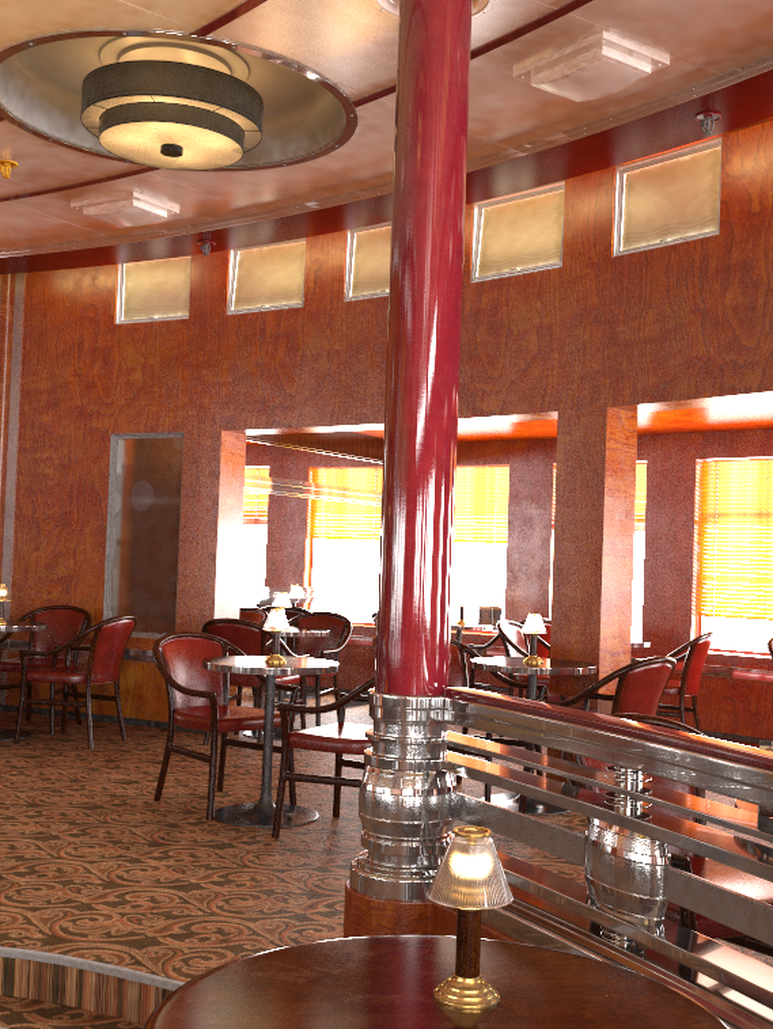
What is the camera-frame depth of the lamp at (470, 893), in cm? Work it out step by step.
Edges: (470, 825), (470, 1015)
True span parallel to the image plane: about 28.7 cm
Span in the image = 1015 - 825 = 190 px
Focal length: about 1200 px
Depth = focal length * true span / span in the image = 1200 * 28.7 / 190 = 181.3 cm
